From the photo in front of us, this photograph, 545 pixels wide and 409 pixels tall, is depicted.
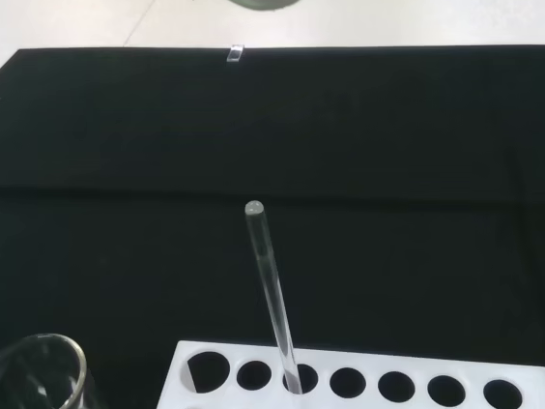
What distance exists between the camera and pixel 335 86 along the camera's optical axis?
30.30 inches

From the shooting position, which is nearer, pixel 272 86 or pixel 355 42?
pixel 272 86

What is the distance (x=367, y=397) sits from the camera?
0.343 meters

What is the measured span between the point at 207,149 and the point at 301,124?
4.62 inches

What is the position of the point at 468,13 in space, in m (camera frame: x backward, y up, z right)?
(-2.409, 0.785, 0.801)

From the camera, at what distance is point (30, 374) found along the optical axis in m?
0.390

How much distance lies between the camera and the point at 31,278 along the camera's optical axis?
552 mm

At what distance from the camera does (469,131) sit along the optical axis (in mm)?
675

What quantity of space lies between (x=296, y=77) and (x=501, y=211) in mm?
339

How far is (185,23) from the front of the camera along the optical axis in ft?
7.985

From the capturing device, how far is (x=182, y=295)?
0.525 meters

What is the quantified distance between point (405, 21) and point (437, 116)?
1.828 metres

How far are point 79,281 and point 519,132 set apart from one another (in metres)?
0.495

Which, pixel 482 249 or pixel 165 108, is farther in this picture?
pixel 165 108

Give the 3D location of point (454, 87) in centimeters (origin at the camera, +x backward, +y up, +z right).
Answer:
(-74.7, 14.9, 23.1)

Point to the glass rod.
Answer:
[271,290]

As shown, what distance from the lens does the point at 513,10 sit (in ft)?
7.889
